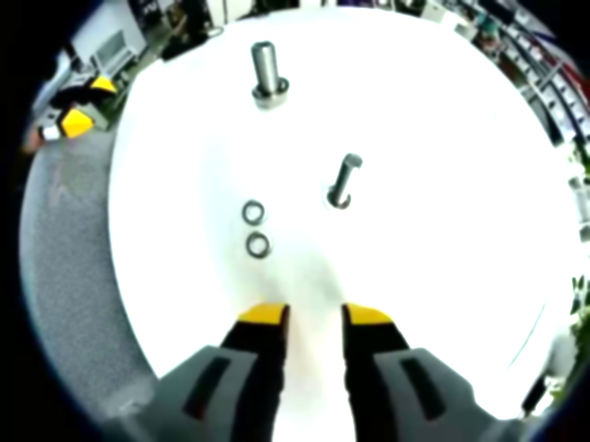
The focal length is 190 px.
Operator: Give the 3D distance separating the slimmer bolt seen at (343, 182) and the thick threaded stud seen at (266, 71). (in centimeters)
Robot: 12.3 cm or so.
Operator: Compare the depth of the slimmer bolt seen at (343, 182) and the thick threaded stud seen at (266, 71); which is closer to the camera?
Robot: The slimmer bolt, by the look of it.
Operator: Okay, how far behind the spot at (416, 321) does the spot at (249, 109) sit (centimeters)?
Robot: Depth difference is 4.5 cm.
